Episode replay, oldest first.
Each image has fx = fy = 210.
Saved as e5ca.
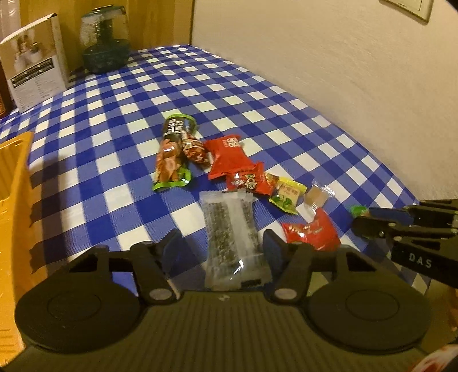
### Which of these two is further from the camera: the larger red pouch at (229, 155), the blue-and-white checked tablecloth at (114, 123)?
Farther: the blue-and-white checked tablecloth

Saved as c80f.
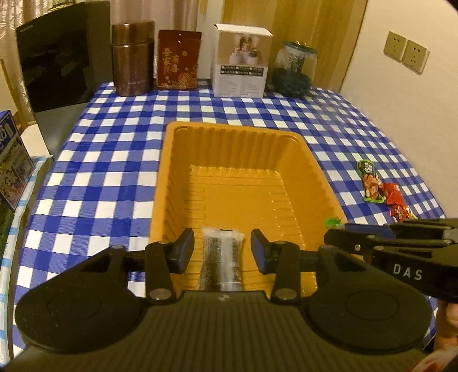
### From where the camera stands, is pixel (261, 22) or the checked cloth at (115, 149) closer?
That would be the checked cloth at (115, 149).

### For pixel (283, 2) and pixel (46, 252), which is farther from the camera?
Pixel (283, 2) is the farther one.

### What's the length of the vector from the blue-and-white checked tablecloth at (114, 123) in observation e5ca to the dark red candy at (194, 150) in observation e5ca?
Close to 6.0 inches.

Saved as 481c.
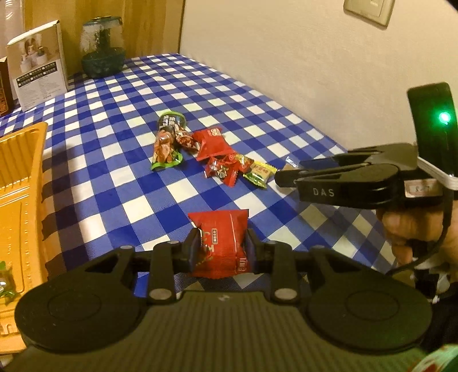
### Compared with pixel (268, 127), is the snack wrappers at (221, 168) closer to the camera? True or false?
True

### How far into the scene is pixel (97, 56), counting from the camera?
Estimated at 15.9 inches.

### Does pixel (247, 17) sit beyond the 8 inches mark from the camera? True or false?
True

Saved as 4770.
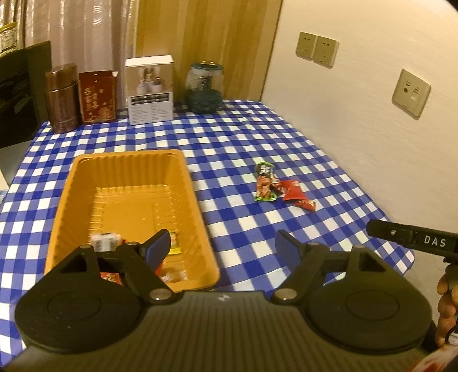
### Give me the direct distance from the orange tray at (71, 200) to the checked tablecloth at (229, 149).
15.4 inches

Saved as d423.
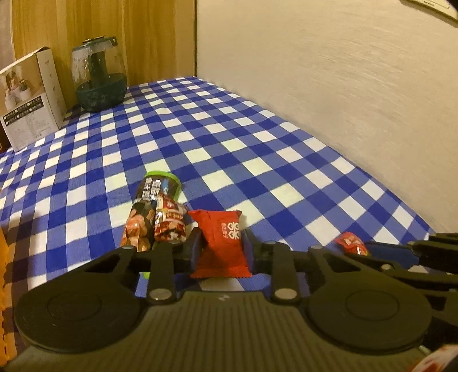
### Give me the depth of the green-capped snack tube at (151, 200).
The depth is 7.3 inches.

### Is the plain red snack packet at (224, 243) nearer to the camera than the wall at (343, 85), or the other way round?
Going with the plain red snack packet.

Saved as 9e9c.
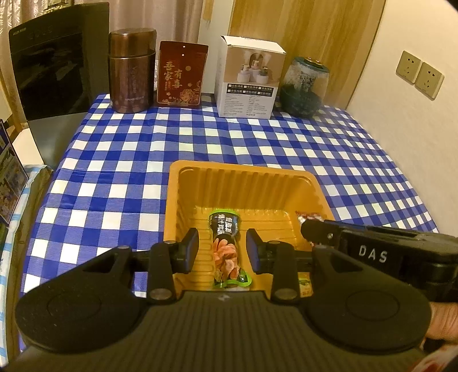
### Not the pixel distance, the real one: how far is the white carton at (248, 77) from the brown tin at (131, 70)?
I get 10.2 inches.

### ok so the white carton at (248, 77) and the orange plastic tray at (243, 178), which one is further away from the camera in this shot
Probably the white carton.

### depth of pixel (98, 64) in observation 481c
Roughly 16.4 inches.

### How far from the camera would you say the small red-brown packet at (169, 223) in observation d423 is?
I'd estimate 6.7 inches.

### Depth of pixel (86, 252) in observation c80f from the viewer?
Estimated at 8.3 inches.

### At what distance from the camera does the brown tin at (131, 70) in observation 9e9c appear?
I'd say 15.5 inches.

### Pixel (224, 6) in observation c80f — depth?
17.9 inches or so.

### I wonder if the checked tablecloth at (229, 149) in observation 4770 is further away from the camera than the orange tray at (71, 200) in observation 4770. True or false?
True

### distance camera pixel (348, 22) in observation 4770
Estimated at 15.4 inches.

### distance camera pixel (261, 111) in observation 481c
Its depth is about 16.0 inches.

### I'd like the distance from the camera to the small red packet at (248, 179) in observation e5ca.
Its depth is about 7.8 inches.

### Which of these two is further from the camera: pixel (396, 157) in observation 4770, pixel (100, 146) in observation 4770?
Pixel (100, 146) in observation 4770 is the farther one.

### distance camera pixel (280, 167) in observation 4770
It's roughly 20.4 inches from the lens.

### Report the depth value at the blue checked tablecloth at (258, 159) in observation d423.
The blue checked tablecloth at (258, 159) in observation d423 sits about 10.7 inches away.

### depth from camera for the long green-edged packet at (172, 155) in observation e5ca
The camera is 8.5 inches from the long green-edged packet at (172, 155) in observation e5ca.

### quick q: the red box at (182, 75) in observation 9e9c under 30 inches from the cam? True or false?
True

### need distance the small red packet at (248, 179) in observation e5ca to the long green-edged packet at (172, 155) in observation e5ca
Roughly 3.2 inches.

